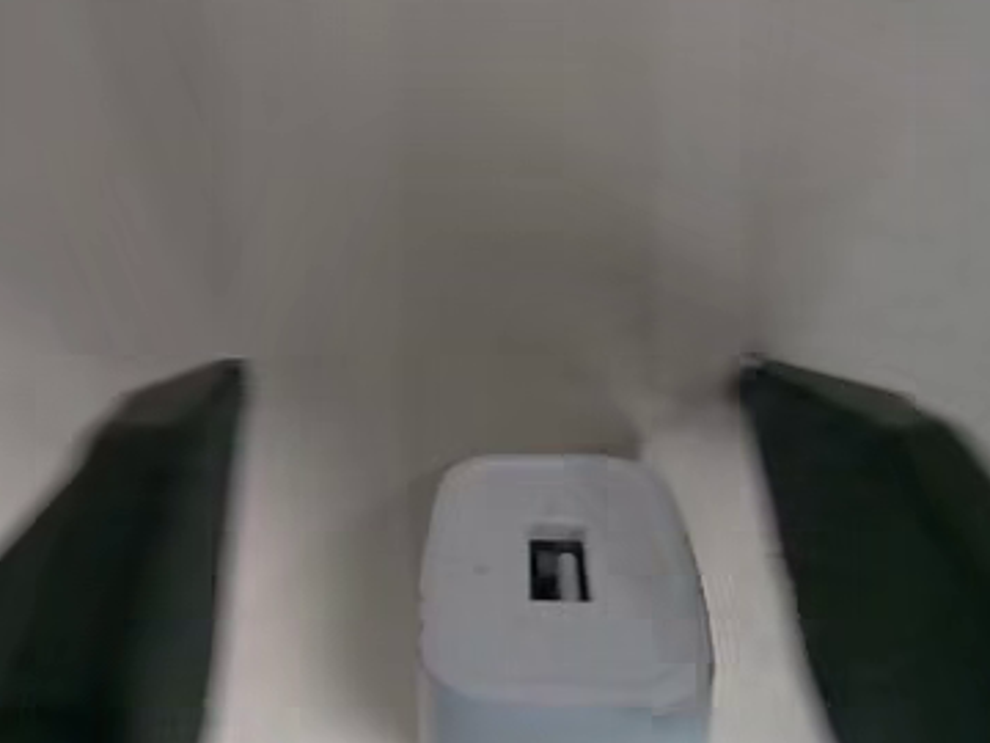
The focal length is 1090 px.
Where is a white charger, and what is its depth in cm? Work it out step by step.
Location: (565, 612)
Edge pixels: (422, 712), (710, 712)
Size in pixels = 710 - 422 = 288 px
Real size ~ 2.3 cm
Distance = focal length * real size / size in pixels = 1090 * 2.3 / 288 = 8.7 cm
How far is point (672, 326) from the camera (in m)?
0.11
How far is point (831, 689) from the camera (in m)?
0.09
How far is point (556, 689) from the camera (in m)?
0.09
